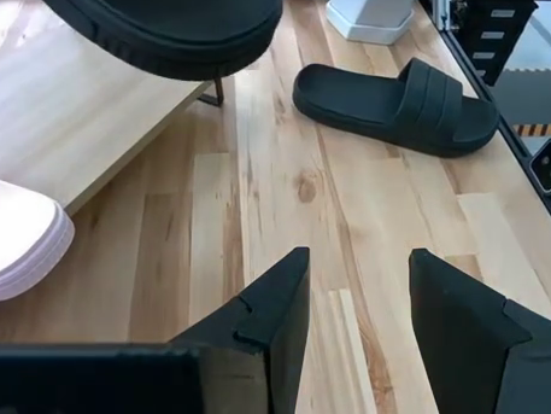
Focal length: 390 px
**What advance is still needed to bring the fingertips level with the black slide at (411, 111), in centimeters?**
33.2 cm or so.

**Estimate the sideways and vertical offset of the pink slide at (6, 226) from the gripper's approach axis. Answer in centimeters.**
Aligning the claw with the pink slide at (6, 226) in the gripper's own frame takes 22.1 cm to the left and 4.7 cm down.

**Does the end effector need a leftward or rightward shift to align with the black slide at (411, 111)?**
The black slide at (411, 111)? right.

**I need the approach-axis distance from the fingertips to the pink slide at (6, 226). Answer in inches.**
About 5.3 in, forward only.

